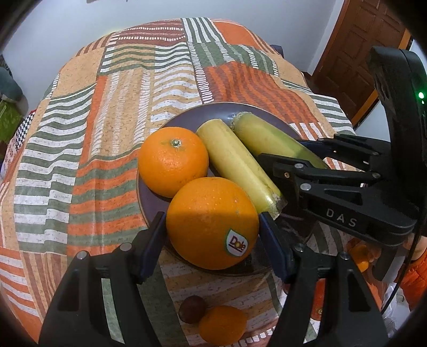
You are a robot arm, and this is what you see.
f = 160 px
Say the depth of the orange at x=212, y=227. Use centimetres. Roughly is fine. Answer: I'd say 8 centimetres.
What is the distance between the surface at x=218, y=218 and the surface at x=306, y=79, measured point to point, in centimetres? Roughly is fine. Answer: About 230 centimetres.
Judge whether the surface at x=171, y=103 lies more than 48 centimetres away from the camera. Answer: No
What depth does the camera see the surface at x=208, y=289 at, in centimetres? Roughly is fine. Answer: It's about 11 centimetres away.
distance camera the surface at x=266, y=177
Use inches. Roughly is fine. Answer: I'd estimate 5 inches.
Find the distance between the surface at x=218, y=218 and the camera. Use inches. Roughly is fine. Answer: Somewhere near 3 inches.
